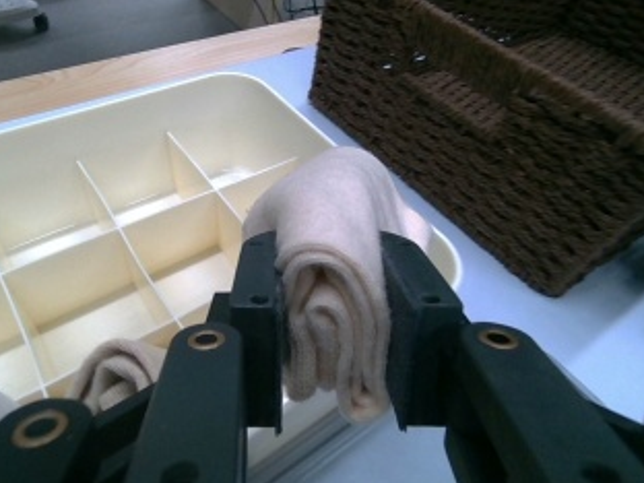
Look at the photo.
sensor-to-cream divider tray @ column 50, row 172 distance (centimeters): 24.3
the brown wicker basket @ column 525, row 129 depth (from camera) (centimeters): 26.1
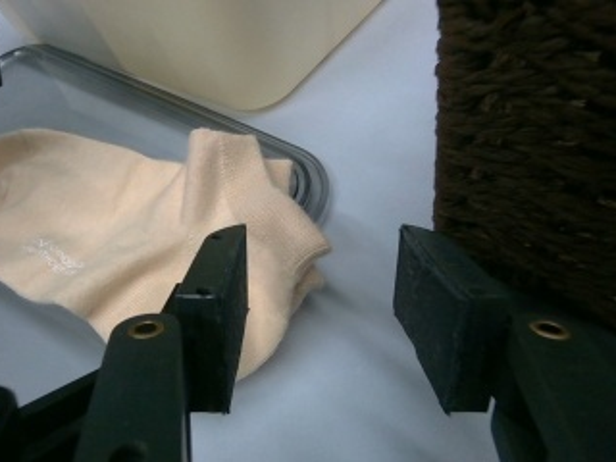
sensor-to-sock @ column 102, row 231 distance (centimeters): 16.4
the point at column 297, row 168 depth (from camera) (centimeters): 17.7
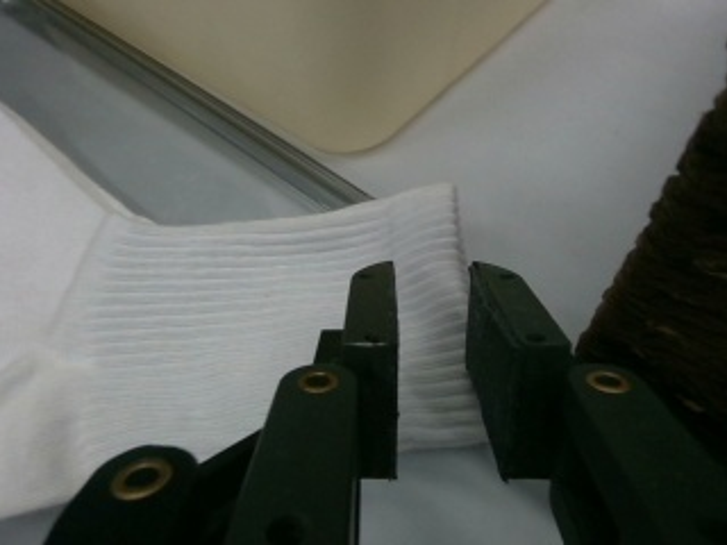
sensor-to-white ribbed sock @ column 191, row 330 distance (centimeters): 13.8
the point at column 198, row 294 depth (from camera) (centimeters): 14.5
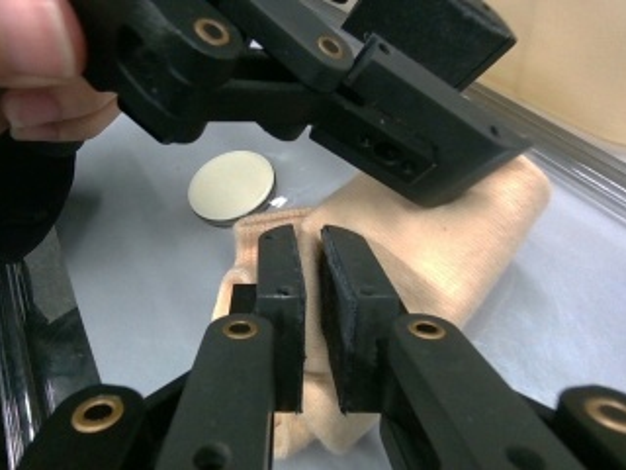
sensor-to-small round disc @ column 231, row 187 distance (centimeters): 16.4
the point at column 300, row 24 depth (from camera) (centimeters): 7.2
